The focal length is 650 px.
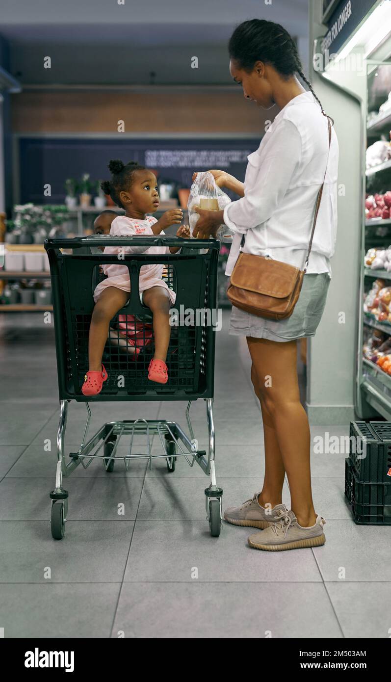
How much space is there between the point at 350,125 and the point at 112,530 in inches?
97.0

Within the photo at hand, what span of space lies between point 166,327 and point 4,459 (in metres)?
1.38

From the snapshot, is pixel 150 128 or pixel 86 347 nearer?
pixel 86 347

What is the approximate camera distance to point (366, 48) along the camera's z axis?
338 cm

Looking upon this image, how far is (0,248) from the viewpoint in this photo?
9.42 m

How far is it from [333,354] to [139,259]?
1782 mm

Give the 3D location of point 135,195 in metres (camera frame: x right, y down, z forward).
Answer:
(-0.24, -0.59, 2.62)

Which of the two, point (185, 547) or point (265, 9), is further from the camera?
point (265, 9)

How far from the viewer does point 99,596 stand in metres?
1.88

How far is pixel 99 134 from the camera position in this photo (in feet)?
38.3

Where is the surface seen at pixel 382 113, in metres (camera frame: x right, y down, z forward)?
(0.97, -1.18, 3.37)

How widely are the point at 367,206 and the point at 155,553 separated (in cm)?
241

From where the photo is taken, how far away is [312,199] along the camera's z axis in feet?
6.65

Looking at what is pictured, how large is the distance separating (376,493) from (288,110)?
137 cm

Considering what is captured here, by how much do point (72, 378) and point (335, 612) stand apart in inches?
46.0

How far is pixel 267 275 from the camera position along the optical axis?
79.7 inches

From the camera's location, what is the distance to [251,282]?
6.73ft

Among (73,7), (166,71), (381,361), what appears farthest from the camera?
(166,71)

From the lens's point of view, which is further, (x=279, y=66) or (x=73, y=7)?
(x=73, y=7)

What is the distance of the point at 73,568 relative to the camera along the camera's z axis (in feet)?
6.75

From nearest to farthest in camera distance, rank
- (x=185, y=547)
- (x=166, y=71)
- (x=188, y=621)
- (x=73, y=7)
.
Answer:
(x=188, y=621) < (x=185, y=547) < (x=73, y=7) < (x=166, y=71)

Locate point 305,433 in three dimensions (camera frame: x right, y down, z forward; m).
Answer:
(0.37, 0.31, 2.16)

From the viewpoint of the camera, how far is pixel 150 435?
142 inches
